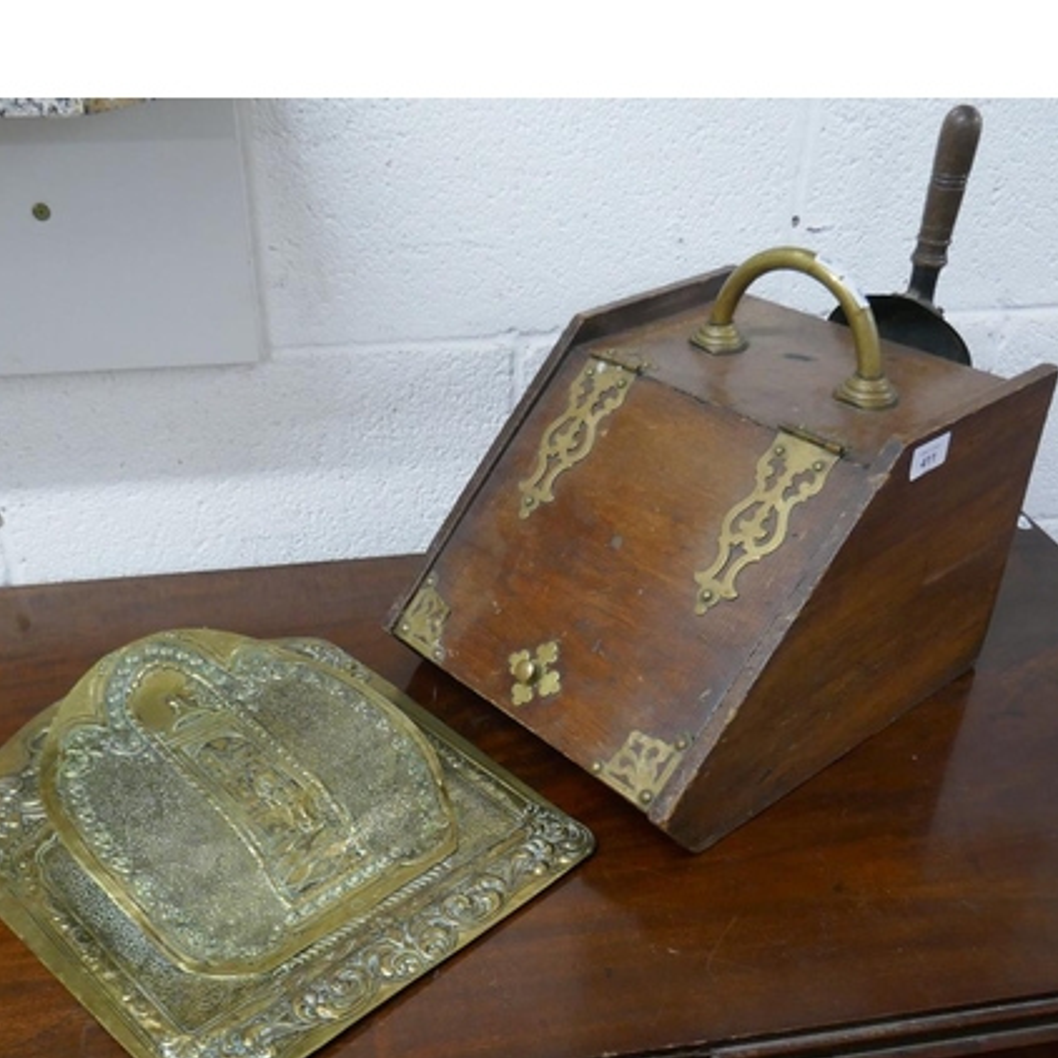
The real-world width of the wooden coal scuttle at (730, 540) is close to 33 cm.
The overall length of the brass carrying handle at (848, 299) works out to 13 cm.
